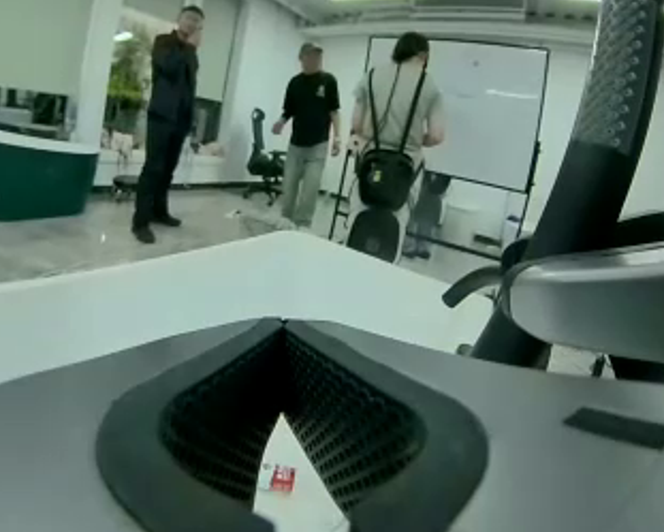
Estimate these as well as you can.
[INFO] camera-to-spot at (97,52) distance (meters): 1.85
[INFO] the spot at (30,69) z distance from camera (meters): 1.57
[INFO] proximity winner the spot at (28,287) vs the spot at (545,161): spot at (28,287)
